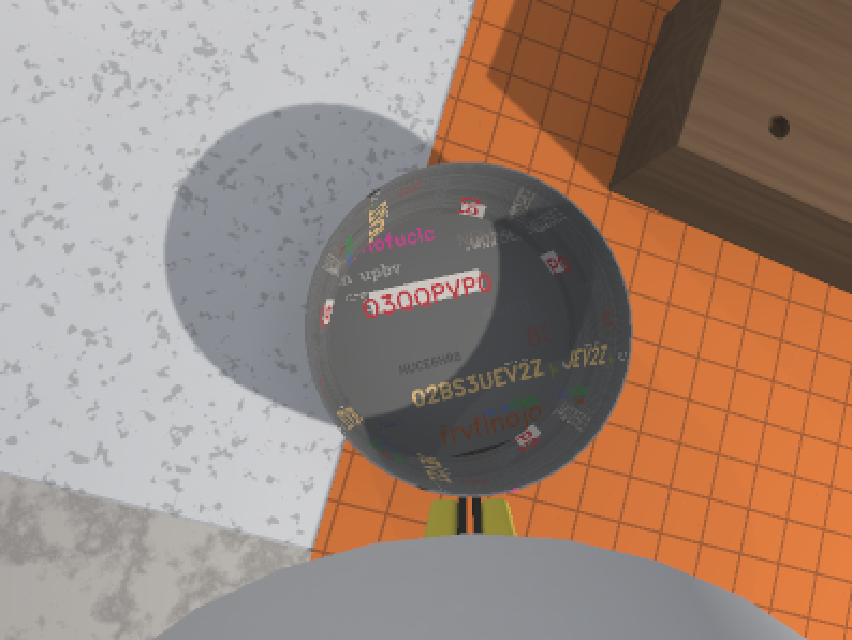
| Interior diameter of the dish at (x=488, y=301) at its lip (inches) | 5.6 |
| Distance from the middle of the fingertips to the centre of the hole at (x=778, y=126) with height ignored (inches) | 9.0 |
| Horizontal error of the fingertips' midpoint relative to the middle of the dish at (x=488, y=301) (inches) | 2.4 |
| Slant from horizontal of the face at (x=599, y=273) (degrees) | 82 |
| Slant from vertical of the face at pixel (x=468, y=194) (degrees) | 13 |
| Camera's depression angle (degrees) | 80 |
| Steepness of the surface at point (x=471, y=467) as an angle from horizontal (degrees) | 75 |
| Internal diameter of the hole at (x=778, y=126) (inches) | 0.5 |
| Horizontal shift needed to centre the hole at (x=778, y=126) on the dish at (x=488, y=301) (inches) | 6.6 |
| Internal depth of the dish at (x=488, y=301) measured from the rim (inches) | 2.1 |
